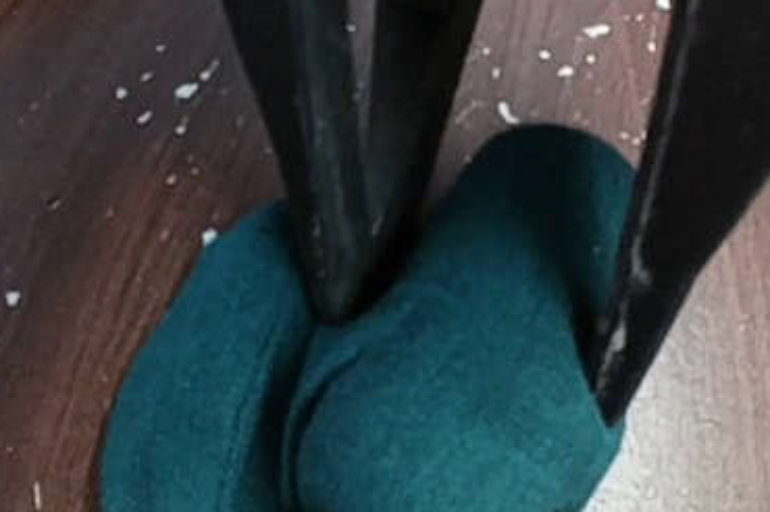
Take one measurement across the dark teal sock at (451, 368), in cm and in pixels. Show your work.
Real size: about 4.1 cm
Edge pixels: (365, 317), (607, 463)
Size in pixels = sqrt((607 - 365)^2 + (463 - 317)^2) = 283 px
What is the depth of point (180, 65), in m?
0.156
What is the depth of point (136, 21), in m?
0.161
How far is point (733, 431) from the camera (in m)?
0.129
